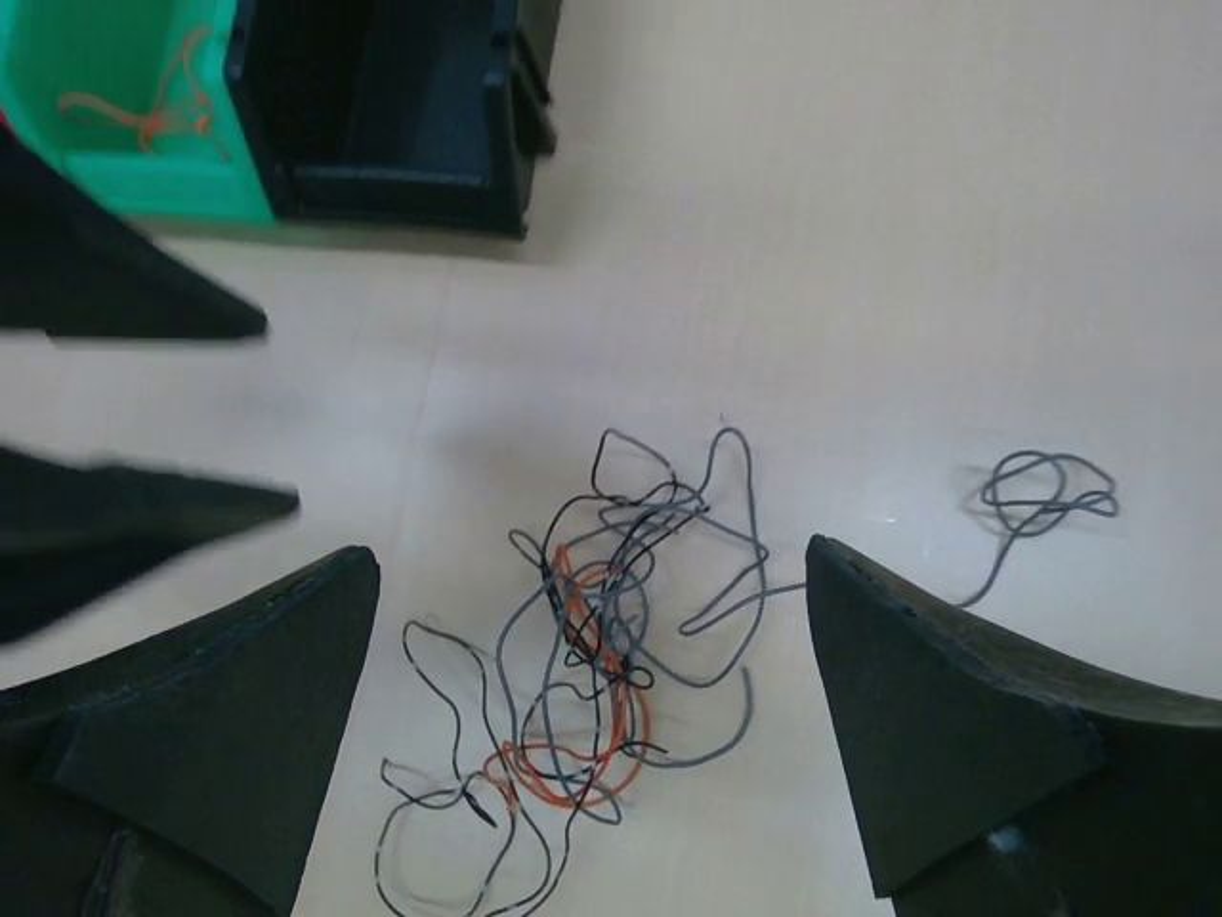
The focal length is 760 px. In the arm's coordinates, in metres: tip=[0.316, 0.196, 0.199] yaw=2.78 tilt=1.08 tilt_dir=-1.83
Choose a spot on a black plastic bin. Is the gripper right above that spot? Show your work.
Black plastic bin: pixel (388, 109)
Spot straight below the gripper: (681, 587)
Error right in the picture ~ -0.139 m
Error up in the picture ~ 0.236 m
Picture right, in the arm's axes = (cos(yaw), sin(yaw)) = (cos(2.78), sin(2.78)) = (-0.935, 0.354)
Picture up, in the arm's axes = (-sin(yaw), cos(yaw)) = (-0.354, -0.935)
Move = error right * picture right + error up * picture up = -0.139 * (-0.935, 0.354) + 0.236 * (-0.354, -0.935) = (0.046, -0.270) m
Target = tip + move = (0.316, 0.196) + (0.046, -0.270) = (0.362, -0.074) m
Length of the move = sqrt(0.046**2 + (-0.270)**2) = 0.274 m
Lined up (within 0.02 m)? 0.274 >= 0.02, so no
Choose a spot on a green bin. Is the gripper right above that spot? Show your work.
Green bin: pixel (65, 48)
Spot straight below the gripper: (681, 587)
Error right in the picture ~ -0.277 m
Error up in the picture ~ 0.252 m
Picture right, in the arm's axes = (cos(yaw), sin(yaw)) = (cos(2.78), sin(2.78)) = (-0.935, 0.354)
Picture up, in the arm's axes = (-sin(yaw), cos(yaw)) = (-0.354, -0.935)
Move = error right * picture right + error up * picture up = -0.277 * (-0.935, 0.354) + 0.252 * (-0.354, -0.935) = (0.170, -0.334) m
Target = tip + move = (0.316, 0.196) + (0.170, -0.334) = (0.486, -0.138) m
Length of the move = sqrt(0.170**2 + (-0.334)**2) = 0.375 m
Lined up (within 0.02 m)? 0.375 >= 0.02, so no
